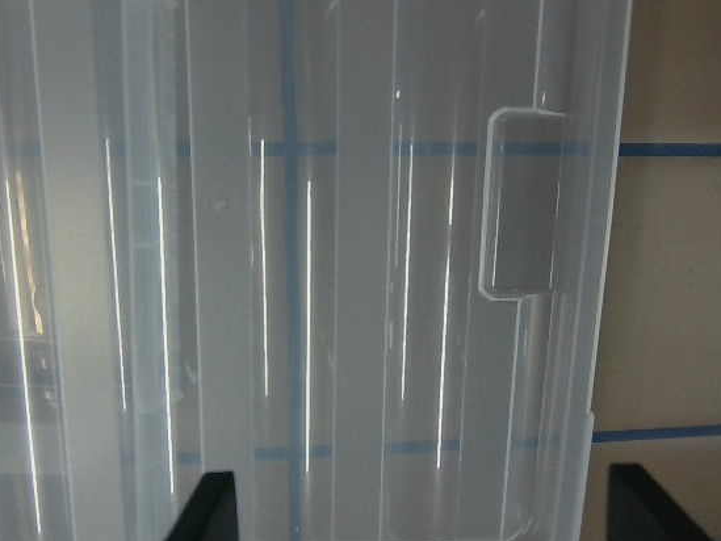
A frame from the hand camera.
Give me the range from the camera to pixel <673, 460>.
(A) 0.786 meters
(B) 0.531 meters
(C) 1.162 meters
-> (B) 0.531 meters
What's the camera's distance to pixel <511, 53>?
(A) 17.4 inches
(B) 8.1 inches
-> (A) 17.4 inches
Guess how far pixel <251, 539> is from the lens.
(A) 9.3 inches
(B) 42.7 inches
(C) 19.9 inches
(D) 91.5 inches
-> (C) 19.9 inches
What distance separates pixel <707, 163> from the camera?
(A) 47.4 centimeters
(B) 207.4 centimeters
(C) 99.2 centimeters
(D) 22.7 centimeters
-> (A) 47.4 centimeters
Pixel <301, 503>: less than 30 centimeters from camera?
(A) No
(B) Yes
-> (A) No
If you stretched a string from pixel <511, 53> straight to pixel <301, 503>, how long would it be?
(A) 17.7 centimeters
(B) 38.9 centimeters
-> (B) 38.9 centimeters
